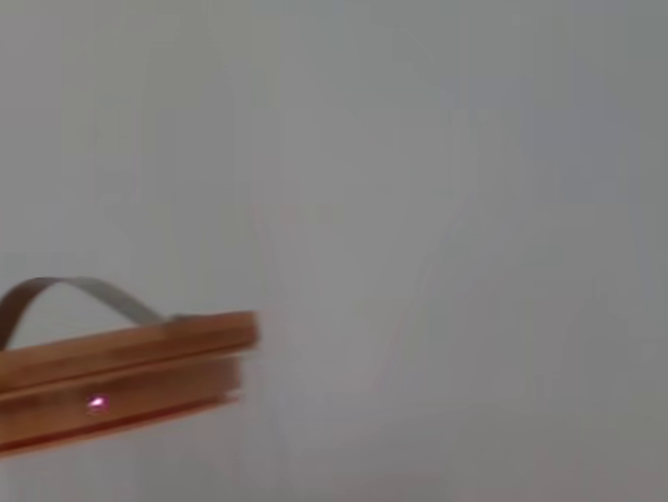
**Question:** Determine whether point (621,266) is positioned at a distance of less than 30 centimeters from the camera.
(1) Yes
(2) No
**Answer:** 2

**Question:** What's the distance to point (429,220) from the camera position?
(1) 39.6 centimeters
(2) 23.5 centimeters
**Answer:** 1

**Question:** As seen in the photo, which lies farther from the camera: point (61,425) or point (440,55)?
(1) point (440,55)
(2) point (61,425)
**Answer:** 1

**Question:** Not the pixel distance, the real one: how far is point (429,220) from point (344,86)?
(1) 14.7 centimeters
(2) 3.8 centimeters
(3) 7.4 centimeters
(4) 28.9 centimeters
**Answer:** 3

**Question:** For this image, determine the depth of point (652,334).
(1) 18.2 centimeters
(2) 36.7 centimeters
**Answer:** 2

**Question:** What's the distance from my viewpoint to point (496,129)?
(1) 39.0 centimeters
(2) 26.7 centimeters
(3) 18.3 centimeters
**Answer:** 1

**Question:** Point (344,86) is how far from the camera?
(1) 21.1 centimeters
(2) 41.2 centimeters
**Answer:** 2

